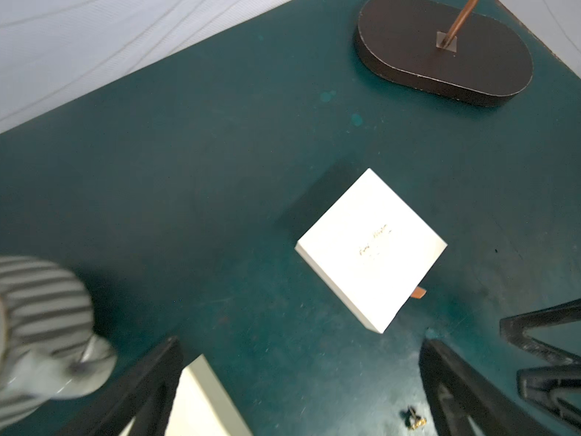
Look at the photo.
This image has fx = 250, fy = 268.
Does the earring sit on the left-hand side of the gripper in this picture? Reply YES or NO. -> NO
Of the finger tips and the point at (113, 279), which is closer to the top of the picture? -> the point at (113, 279)
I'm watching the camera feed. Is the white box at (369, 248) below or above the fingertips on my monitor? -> above
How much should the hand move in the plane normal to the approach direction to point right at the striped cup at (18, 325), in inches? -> 6.6 inches to the left and 1.2 inches down
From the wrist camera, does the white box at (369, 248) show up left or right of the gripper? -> right
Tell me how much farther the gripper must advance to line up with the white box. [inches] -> 4.1 inches
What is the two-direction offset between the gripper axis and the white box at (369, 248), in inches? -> 2.1 inches to the right and 0.9 inches down
